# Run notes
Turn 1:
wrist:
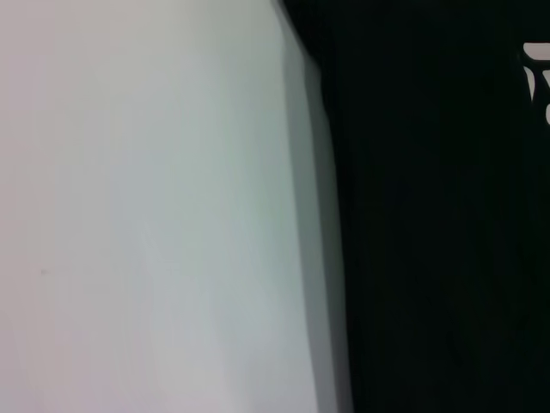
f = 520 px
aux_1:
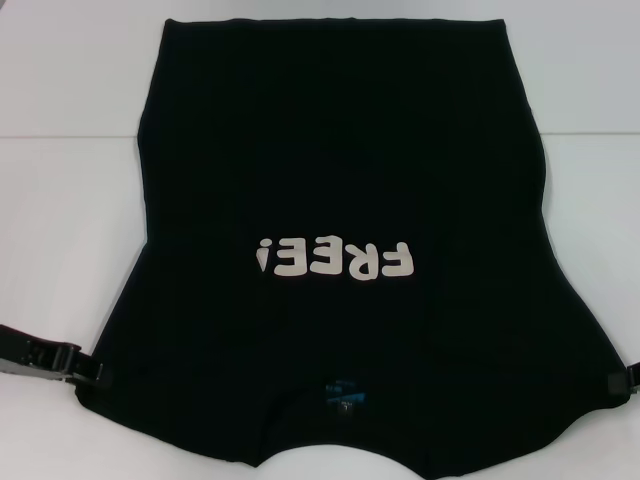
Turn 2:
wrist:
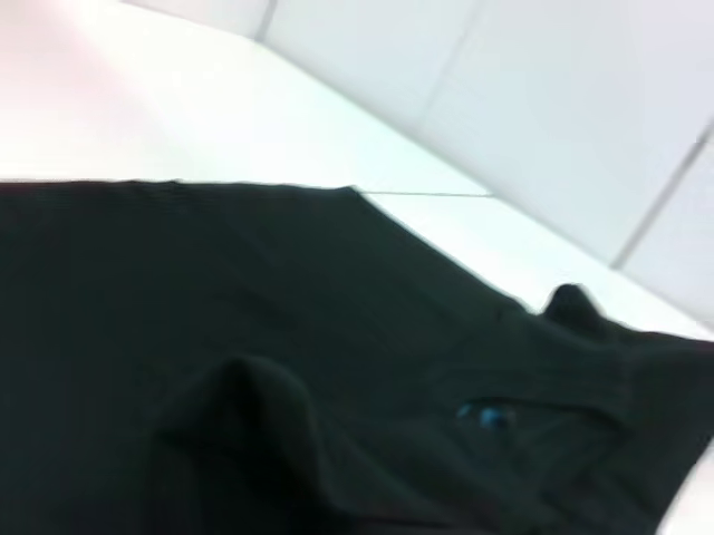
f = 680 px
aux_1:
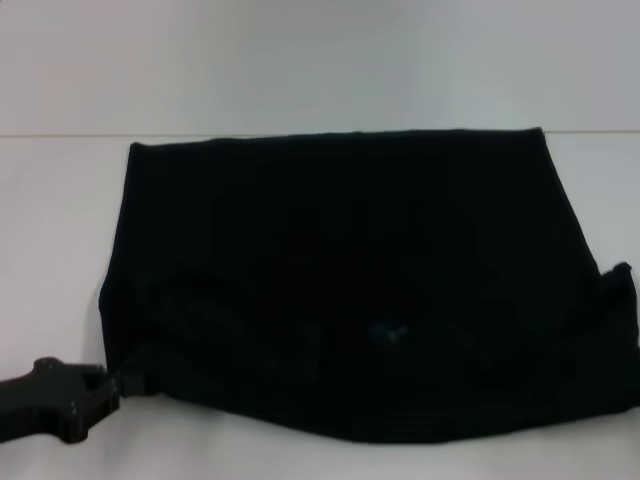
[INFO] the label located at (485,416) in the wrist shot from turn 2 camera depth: 0.417 meters
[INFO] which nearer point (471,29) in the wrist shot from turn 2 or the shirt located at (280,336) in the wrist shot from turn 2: the shirt located at (280,336) in the wrist shot from turn 2
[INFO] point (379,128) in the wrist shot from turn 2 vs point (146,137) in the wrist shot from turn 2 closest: point (146,137) in the wrist shot from turn 2
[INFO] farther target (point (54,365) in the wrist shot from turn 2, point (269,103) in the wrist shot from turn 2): point (269,103) in the wrist shot from turn 2
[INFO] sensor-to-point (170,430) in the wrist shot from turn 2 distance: 0.292 meters
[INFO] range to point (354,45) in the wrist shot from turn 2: 1.208 meters
